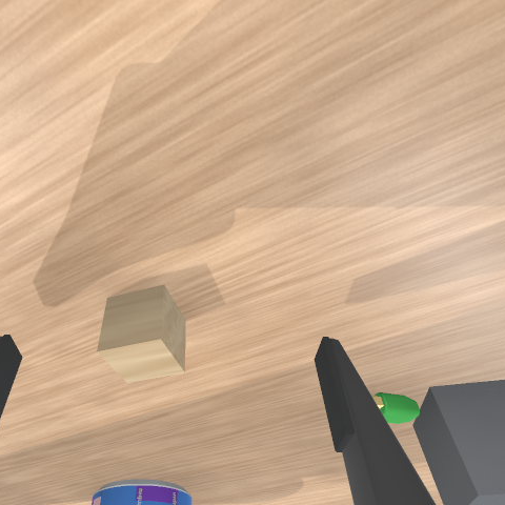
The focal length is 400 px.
how far left or right do the fingers have to go to be in line with the plug
Use inches.

right by 4.0

What's the forward offset of the plug from the fingertips along the tool axis in inches? Just the number.

0.4

The gripper tips — how far from the block @ 143,335 in inches? Just the number.

0.5

